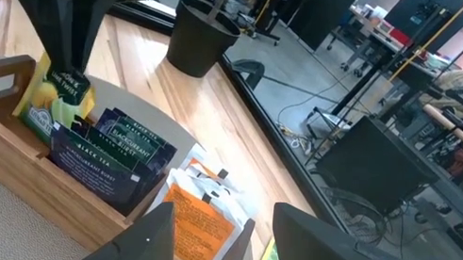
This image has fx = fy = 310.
How far is the fingertip position from the yellow-green tea packet? Tell me briefly.

20.2 cm away.

